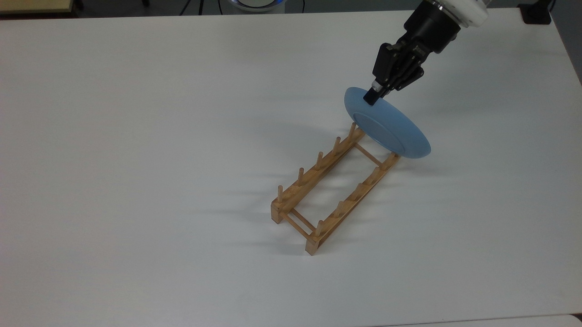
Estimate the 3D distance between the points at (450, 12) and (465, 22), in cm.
3.4
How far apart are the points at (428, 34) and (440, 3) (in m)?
0.048
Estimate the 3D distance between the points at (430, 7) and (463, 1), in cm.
6.8
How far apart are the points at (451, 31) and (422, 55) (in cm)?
6.2
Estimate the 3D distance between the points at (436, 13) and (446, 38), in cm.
4.2
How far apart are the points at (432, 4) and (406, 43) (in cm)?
7.1
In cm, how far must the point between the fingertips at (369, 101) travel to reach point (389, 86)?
4.1
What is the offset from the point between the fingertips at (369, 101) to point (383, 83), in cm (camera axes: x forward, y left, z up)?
-3.1, -1.8, 2.5
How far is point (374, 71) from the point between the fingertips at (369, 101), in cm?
5.8
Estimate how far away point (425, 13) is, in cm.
61.6
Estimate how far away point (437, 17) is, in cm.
60.6
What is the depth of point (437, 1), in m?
0.612
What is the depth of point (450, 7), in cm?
59.4
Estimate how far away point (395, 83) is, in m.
0.683
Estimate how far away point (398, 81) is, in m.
0.680
